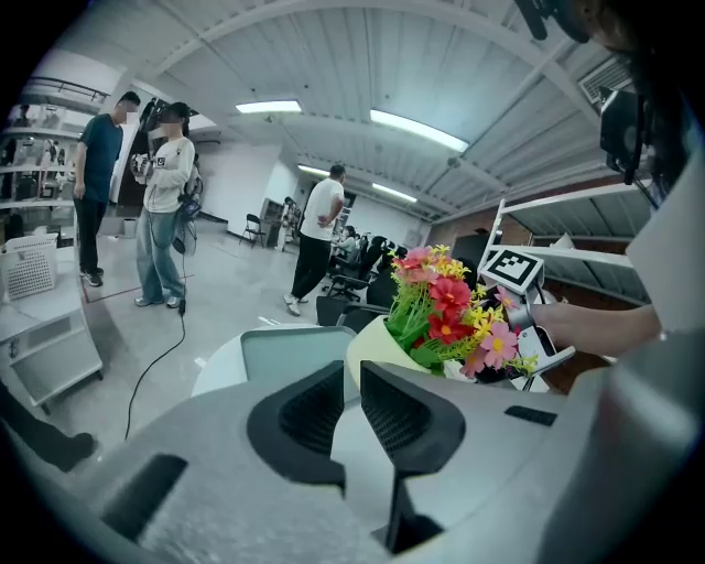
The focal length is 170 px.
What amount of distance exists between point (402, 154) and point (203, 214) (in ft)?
16.560

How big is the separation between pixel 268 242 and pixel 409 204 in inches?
161.79

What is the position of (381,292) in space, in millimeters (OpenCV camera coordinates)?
(217, 80, 1234)

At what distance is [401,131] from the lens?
77.35 inches

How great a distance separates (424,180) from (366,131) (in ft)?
5.999

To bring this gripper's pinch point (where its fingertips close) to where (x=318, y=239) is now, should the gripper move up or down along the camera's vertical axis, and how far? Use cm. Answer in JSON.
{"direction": "up", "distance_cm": 46.4}

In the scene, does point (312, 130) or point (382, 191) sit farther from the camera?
point (382, 191)

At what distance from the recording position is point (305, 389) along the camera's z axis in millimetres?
68

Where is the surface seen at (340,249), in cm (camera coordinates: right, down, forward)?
(-22.2, -60.7, 307.4)

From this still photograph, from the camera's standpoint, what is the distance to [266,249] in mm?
3761

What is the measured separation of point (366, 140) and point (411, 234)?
2961 millimetres

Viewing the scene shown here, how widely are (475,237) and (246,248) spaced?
14.123ft

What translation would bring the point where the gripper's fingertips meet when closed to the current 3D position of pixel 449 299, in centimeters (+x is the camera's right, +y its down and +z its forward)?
(7.4, -3.9, 1.8)

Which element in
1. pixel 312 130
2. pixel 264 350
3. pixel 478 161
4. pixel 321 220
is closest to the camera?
pixel 264 350

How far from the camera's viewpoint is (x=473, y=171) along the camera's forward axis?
2049 mm

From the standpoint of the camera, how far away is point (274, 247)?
4.294 m

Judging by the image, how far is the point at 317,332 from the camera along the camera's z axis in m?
0.486

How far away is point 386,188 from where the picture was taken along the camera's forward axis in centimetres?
389.3

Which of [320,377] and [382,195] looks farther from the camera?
[382,195]

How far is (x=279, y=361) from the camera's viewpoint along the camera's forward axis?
32.4cm

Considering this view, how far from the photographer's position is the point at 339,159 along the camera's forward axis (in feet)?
12.184

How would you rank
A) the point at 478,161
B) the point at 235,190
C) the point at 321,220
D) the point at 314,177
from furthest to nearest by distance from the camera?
the point at 314,177
the point at 235,190
the point at 478,161
the point at 321,220

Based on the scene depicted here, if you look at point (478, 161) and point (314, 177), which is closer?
point (478, 161)

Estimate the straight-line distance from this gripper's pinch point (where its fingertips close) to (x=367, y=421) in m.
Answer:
0.254

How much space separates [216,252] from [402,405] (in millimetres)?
3422

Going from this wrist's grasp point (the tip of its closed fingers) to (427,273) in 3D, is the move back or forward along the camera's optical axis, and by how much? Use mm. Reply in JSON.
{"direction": "forward", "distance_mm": 42}

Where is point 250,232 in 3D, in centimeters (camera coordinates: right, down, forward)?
(-256.8, -123.1, 372.0)
